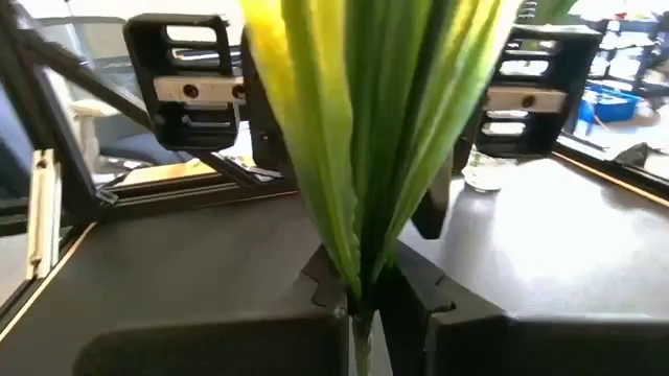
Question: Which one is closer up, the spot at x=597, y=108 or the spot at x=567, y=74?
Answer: Looks like the spot at x=567, y=74.

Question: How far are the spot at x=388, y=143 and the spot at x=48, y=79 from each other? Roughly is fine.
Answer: That's roughly 46 centimetres.

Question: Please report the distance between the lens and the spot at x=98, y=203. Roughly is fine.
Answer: I'd estimate 44 centimetres.

